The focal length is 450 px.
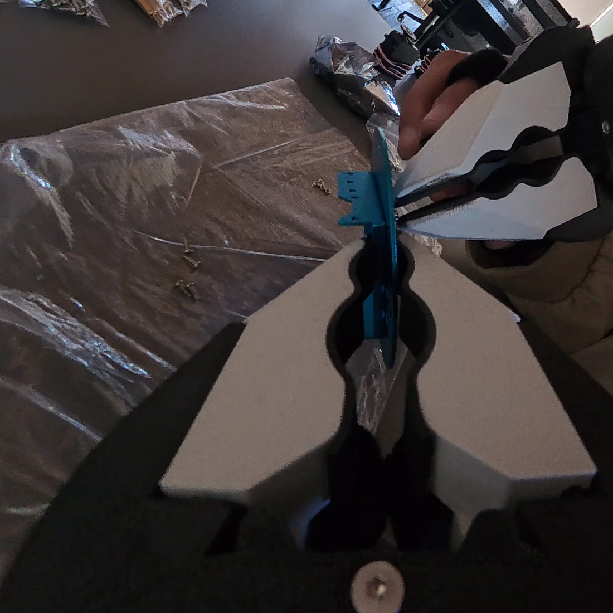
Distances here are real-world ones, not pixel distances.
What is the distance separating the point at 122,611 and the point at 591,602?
5.1cm

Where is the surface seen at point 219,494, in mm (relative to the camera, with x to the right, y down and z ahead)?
(-11, 26, 69)

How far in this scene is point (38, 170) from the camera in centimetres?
16.3

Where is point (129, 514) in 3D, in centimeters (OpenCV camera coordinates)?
(-2.2, 2.8, 6.8)

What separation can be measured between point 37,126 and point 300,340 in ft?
0.52

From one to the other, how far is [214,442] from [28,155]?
13.2cm

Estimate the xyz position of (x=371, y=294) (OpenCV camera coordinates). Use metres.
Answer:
(0.020, -0.004, 0.128)

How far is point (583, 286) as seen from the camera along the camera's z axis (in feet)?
0.93

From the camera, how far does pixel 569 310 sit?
0.30 m

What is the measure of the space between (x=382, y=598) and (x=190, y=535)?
2.6cm

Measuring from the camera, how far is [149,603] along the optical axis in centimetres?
5.5

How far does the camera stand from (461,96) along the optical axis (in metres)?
0.18

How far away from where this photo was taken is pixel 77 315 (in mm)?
160

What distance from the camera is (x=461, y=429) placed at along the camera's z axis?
0.231 ft

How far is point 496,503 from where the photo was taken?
62 mm

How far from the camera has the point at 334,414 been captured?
7.7 cm
